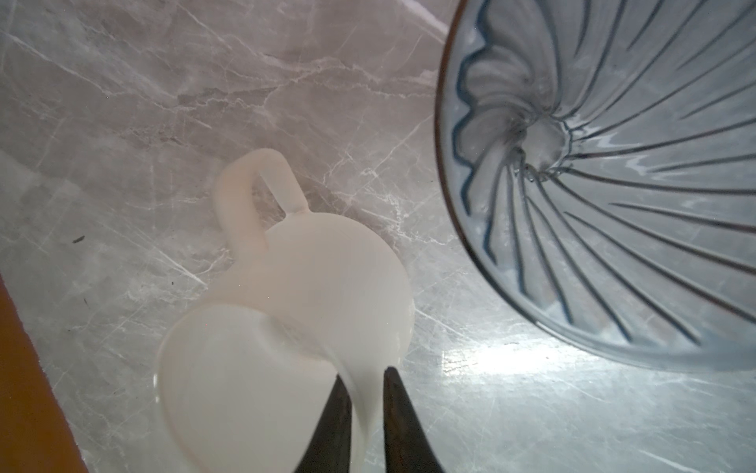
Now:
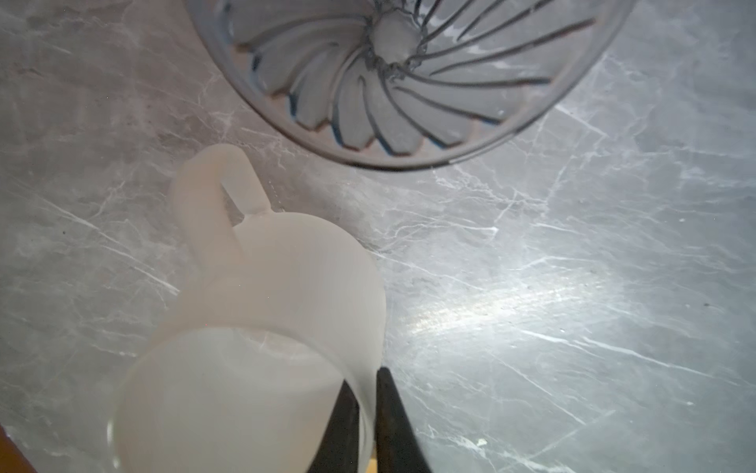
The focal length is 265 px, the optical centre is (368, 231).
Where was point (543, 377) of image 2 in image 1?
out of view
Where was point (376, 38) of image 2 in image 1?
[518, 139]
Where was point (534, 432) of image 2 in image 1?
out of view
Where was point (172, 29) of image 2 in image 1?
[310, 114]
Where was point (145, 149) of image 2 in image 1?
[263, 219]
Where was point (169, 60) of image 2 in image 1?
[302, 141]
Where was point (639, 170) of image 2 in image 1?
out of view
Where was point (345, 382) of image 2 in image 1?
on the gripper
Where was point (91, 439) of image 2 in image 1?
out of view
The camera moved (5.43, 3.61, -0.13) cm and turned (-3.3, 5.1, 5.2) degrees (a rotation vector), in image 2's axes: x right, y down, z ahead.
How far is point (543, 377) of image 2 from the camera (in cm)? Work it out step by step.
Match in image 1: out of view, so can't triangulate
Depth ≈ 17.8 cm
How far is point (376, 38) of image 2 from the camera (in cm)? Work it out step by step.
Match in image 1: (518, 139)
Lens distortion: small, but non-square pixels can throw off triangulation
Depth ≈ 13.6 cm
